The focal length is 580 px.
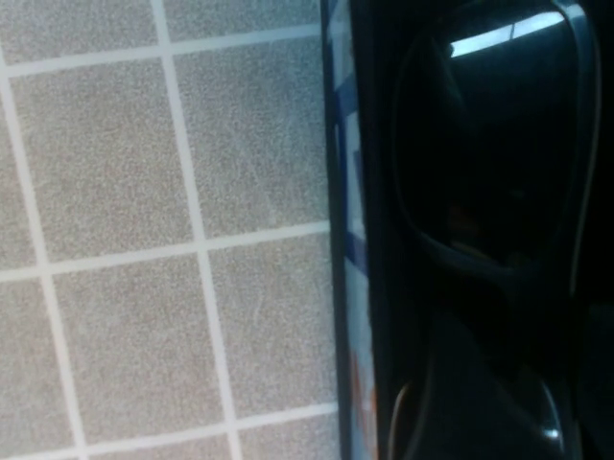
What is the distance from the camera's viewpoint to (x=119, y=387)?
15.9cm

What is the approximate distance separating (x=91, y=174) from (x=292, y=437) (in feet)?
0.292

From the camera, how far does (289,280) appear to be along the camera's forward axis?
157 mm

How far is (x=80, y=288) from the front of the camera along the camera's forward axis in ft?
0.511

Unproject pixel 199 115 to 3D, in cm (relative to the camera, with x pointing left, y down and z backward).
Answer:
(2.8, -3.3, -15.2)

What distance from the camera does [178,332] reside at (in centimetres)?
15.8

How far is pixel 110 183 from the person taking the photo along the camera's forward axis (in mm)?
153

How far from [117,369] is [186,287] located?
0.095ft

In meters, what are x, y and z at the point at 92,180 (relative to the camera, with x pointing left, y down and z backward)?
(0.055, -0.016, -0.153)

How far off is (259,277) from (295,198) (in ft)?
0.077

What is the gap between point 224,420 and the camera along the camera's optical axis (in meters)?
0.160

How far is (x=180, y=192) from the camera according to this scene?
0.505 feet

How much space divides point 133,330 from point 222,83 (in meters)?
0.069

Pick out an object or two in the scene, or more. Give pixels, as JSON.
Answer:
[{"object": "dark lens", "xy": [489, 145]}]

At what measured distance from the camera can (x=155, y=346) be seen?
6.22 inches
